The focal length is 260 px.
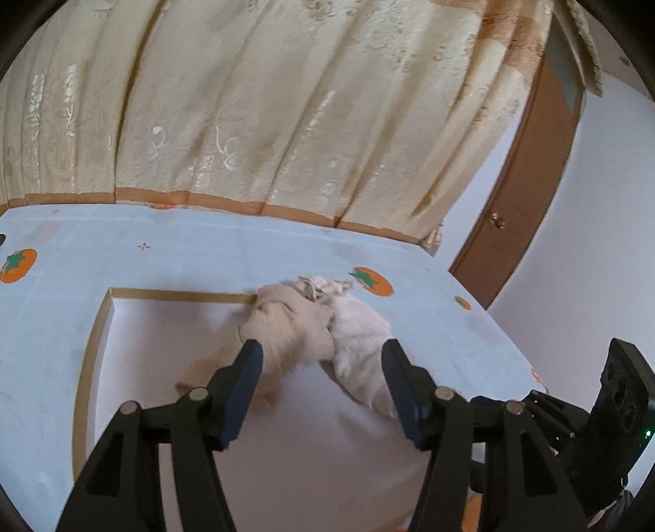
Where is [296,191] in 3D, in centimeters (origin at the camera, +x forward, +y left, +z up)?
(51.8, 6.5, 15.9)

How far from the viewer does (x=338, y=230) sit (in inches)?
24.11

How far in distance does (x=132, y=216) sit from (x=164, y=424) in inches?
17.45

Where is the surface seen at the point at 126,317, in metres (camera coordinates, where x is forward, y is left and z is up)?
(0.198, 0.210, -0.050)

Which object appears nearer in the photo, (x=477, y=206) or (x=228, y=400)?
(x=228, y=400)

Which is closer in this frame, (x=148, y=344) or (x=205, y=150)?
(x=148, y=344)

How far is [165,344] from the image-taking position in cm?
20.0

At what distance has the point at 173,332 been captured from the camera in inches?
8.45

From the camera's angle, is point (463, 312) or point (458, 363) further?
point (463, 312)

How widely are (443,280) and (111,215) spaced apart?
2.482 ft

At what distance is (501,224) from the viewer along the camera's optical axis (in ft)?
3.017

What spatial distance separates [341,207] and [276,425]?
50.2 centimetres

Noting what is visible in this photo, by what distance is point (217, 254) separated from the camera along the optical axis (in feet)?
1.177

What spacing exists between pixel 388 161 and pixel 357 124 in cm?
11.7

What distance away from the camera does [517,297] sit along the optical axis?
4.649 ft

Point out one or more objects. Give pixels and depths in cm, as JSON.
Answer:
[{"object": "shallow white box", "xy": [134, 354], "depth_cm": 17.5}]

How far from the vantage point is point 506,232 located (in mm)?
1079

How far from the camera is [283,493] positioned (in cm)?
13.1
